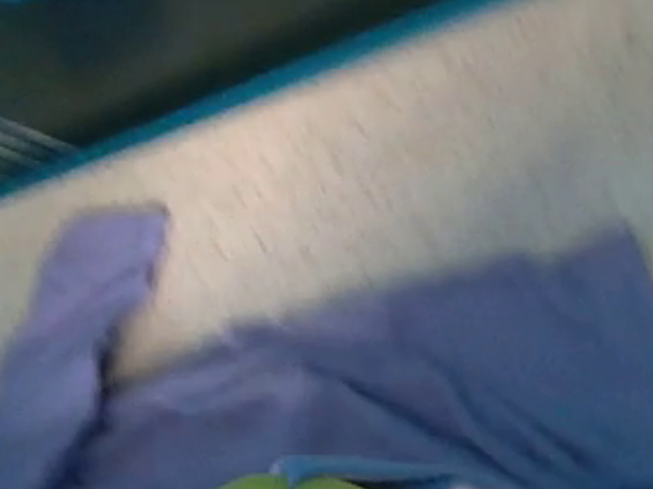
Q1. Would the spot at 396,239 be more than 24 centimeters from the camera in this shot? True or false?
A1. True

Q2. In terms of distance to the camera, which is greater: the spot at 302,324 or the spot at 37,269?
A2. spot at 37,269

Q3. between the spot at 440,203 and the spot at 26,451 which is further from camera
A3. spot at 26,451

Q4. Distance of the spot at 54,5 from the lens (centimeters)? Just the number.
A4. 44.2

Q5. distance camera the spot at 431,8
I need it in centimeters. Just the number.
A5. 46.2

Q6. How much is the distance from the spot at 431,8 to the spot at 396,239 (centimeters)? Just the number.
A6. 12.2

Q7. From the spot at 54,5, how far is the spot at 26,451 (centimeters)? Just the number.
A7. 27.0

